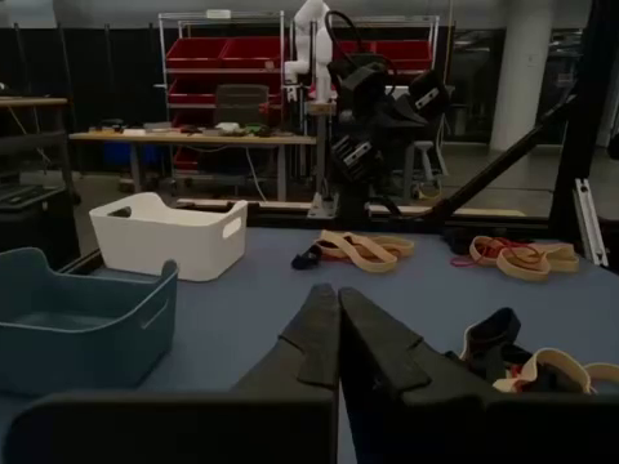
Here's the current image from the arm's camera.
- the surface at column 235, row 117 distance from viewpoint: 2.936 m
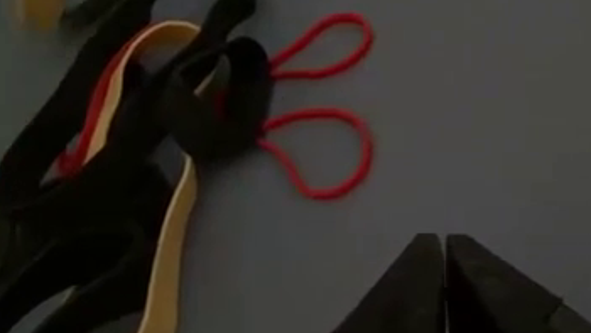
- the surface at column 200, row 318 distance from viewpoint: 0.187 m
